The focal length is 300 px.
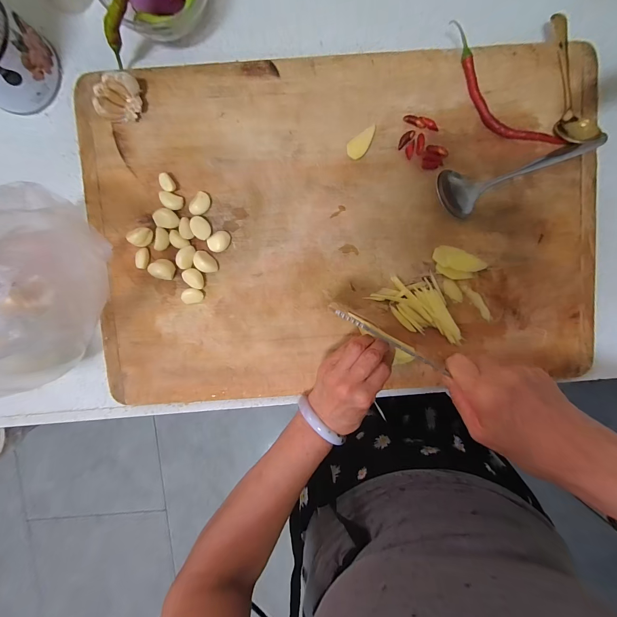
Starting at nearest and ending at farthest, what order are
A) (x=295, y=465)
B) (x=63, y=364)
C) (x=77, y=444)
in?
(x=295, y=465) → (x=63, y=364) → (x=77, y=444)

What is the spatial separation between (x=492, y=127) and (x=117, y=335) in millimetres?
509

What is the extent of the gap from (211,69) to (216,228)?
18.0cm

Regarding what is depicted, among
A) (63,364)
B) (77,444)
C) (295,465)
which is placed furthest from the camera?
(77,444)

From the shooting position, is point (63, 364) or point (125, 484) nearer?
point (63, 364)

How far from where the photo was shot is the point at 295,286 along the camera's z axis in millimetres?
369

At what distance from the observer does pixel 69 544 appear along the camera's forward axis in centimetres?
123.6

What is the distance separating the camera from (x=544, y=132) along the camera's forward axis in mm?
347

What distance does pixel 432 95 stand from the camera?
34.6 centimetres

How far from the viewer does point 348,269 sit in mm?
368

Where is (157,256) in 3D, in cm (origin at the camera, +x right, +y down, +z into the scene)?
(-18.4, -6.3, 36.3)

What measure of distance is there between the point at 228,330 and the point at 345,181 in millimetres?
232

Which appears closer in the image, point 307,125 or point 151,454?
point 307,125

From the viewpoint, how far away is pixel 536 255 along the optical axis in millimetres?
356

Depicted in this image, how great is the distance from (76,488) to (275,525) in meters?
1.384

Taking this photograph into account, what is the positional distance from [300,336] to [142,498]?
1335mm

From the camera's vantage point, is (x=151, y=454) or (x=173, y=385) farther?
(x=151, y=454)

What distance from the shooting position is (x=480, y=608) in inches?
7.26

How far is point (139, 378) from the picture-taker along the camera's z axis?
1.225 ft

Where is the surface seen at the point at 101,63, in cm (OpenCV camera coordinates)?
(-25.8, -30.5, 37.0)

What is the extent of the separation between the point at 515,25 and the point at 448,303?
1.170ft

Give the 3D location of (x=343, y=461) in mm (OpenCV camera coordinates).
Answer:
(52, 232, 451)

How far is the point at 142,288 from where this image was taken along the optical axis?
1.184ft
